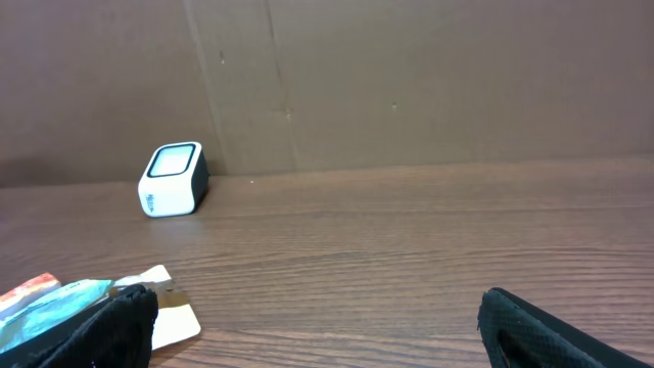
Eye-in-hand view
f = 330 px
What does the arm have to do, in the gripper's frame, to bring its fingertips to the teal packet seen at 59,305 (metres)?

Looks like 0.252m to the left, 0.164m down and 0.162m forward.

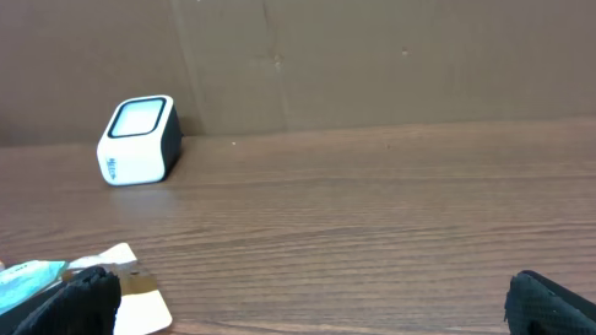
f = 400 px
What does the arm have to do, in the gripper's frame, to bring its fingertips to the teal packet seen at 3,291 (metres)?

Looks like 0.253m to the left, 0.165m down and 0.162m forward.

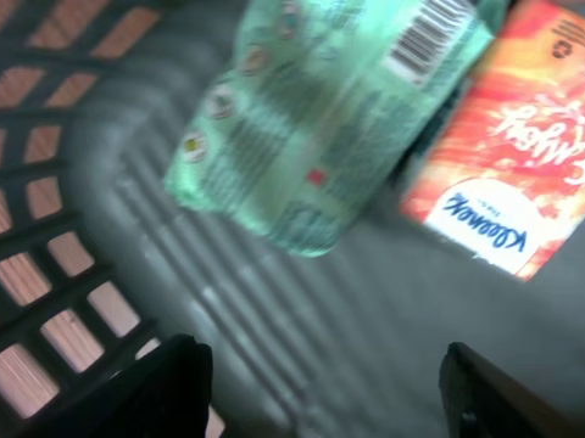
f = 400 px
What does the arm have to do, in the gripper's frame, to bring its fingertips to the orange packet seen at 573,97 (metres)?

Looks like 0.074m to the right, 0.054m up and 0.049m forward.

